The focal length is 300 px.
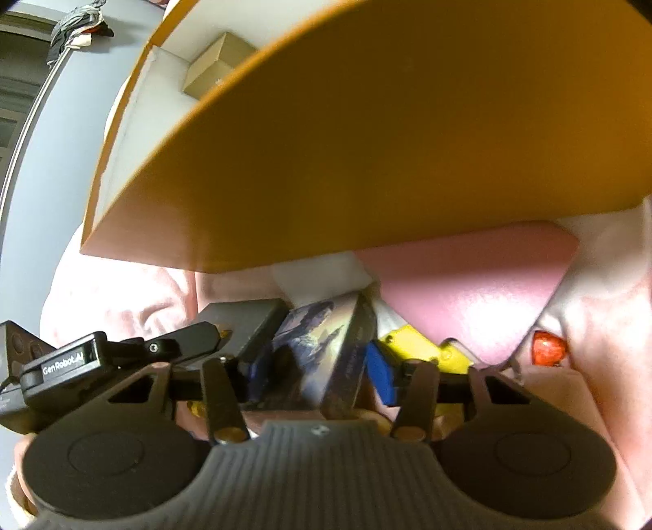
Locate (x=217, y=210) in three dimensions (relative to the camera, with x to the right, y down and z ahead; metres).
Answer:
(-0.037, -0.023, 0.103)

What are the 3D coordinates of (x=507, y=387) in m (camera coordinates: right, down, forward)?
(0.051, 0.031, 0.068)

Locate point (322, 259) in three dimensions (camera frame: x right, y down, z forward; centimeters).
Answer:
(0.0, -0.9, 19.0)

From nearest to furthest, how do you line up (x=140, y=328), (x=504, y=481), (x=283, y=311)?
1. (x=504, y=481)
2. (x=283, y=311)
3. (x=140, y=328)

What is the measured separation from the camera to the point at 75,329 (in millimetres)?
268

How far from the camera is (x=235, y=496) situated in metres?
0.037

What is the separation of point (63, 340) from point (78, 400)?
23.4 centimetres

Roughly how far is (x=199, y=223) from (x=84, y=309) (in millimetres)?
271

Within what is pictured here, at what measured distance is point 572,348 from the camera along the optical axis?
0.327 ft

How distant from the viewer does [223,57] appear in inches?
7.55

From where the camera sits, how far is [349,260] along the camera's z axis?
18.0 centimetres

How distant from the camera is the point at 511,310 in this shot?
114 millimetres

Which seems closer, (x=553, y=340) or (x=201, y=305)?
(x=553, y=340)

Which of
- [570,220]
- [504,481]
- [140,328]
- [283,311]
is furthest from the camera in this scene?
[140,328]

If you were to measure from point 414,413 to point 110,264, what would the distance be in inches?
12.94

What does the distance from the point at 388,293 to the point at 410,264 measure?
0.78 inches

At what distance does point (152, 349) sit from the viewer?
150mm

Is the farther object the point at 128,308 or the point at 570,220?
the point at 128,308

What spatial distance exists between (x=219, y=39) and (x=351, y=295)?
24.6 cm

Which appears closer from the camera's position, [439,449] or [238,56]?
[439,449]

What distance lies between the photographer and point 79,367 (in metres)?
0.113

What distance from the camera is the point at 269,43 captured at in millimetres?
217

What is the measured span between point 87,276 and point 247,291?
22.5cm
